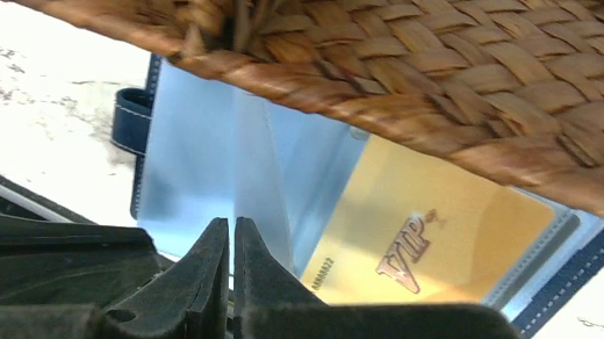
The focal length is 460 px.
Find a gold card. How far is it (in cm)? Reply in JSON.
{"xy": [422, 231], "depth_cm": 14.2}
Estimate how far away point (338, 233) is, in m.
0.157
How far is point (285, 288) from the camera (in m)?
0.086
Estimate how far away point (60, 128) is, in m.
0.210
